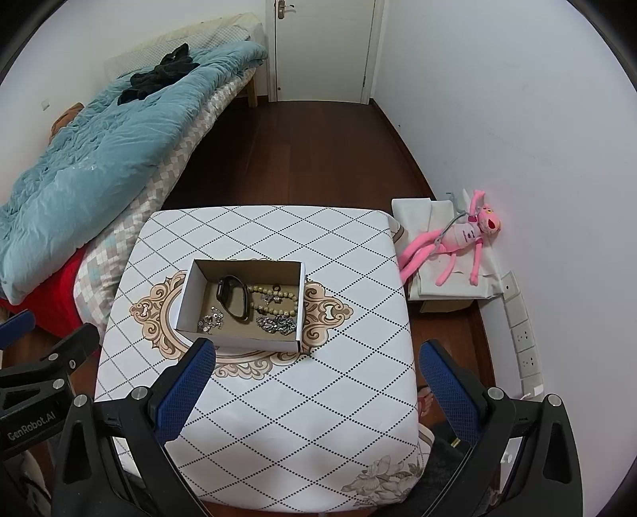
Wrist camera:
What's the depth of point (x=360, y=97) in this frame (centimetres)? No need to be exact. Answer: approx. 182 cm
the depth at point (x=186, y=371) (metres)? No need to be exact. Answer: approx. 0.08 m
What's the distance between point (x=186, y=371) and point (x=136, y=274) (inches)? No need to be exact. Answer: approx. 18 in
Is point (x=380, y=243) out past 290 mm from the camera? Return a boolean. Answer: true
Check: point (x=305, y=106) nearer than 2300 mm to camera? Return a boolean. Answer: true
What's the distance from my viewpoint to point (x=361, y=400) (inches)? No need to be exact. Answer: approx. 12 in
